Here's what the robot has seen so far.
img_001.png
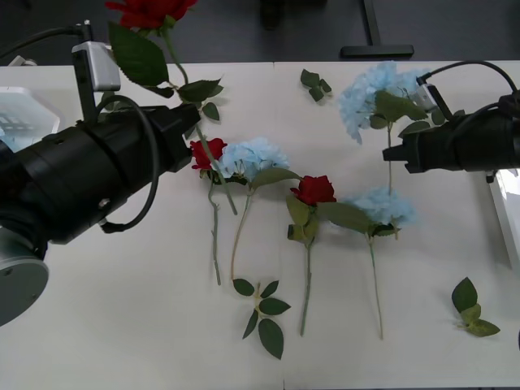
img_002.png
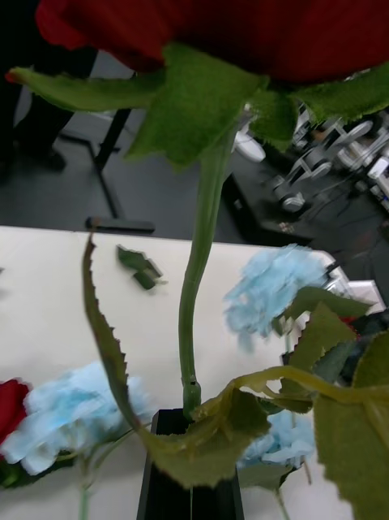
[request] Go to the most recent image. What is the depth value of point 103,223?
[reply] Approx. 1.67 metres
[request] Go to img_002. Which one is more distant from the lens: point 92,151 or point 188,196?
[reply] Point 188,196
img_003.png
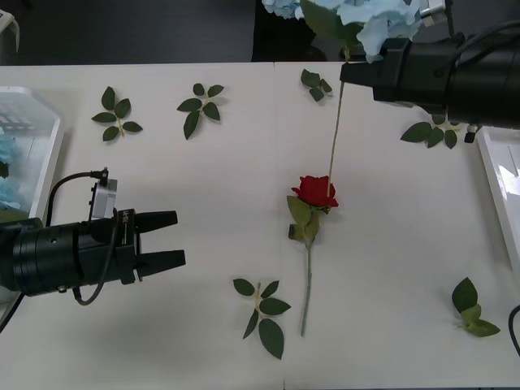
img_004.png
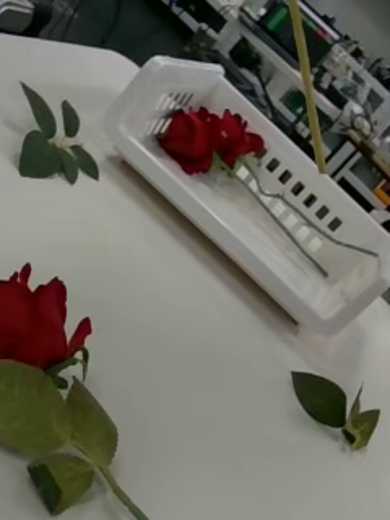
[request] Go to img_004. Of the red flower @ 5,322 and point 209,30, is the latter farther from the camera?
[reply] Yes
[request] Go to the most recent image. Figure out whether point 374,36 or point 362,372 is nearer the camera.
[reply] Point 362,372
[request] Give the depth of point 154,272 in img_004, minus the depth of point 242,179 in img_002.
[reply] -2.00 metres
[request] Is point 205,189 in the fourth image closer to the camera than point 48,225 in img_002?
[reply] Yes
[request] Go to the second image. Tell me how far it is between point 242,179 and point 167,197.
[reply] Approx. 0.77 metres
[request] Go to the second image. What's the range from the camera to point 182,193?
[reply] Approx. 2.34 metres
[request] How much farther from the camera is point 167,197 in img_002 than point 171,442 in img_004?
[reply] 1.75 metres
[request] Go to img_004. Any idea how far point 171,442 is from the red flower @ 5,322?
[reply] Approx. 0.16 metres
